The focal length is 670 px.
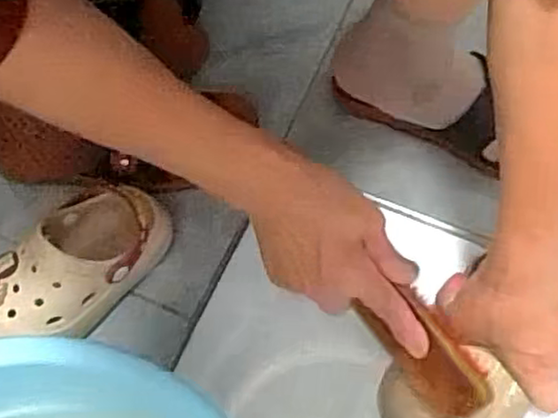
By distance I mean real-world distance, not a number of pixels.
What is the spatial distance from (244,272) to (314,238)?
0.498ft

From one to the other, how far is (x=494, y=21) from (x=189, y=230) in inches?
11.81

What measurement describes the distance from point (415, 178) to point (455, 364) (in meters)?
0.176

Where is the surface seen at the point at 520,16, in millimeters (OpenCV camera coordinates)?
(109, -87, 303)

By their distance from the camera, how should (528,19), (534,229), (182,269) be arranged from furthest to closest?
1. (182,269)
2. (534,229)
3. (528,19)

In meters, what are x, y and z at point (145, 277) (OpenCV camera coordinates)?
(-0.105, 0.054, 0.529)

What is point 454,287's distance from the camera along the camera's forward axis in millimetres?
483

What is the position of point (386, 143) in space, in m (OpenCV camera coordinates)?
(0.092, -0.056, 0.574)

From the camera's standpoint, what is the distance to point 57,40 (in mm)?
341

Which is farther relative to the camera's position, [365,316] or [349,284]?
[365,316]

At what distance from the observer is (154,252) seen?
52.8 cm

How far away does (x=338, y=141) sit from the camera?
58.6 centimetres

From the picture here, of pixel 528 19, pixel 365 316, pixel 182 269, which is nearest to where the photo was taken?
pixel 528 19

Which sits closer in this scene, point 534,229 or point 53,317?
point 534,229

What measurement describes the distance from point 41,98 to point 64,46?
0.030 metres

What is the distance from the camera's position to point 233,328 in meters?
0.532

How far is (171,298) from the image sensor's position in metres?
0.529

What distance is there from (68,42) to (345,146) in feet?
0.960

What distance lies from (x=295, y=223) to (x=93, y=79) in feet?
0.471

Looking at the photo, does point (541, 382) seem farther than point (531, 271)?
Yes

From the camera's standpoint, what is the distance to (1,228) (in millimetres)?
572

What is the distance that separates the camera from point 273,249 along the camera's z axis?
417mm

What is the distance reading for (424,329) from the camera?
43.4cm
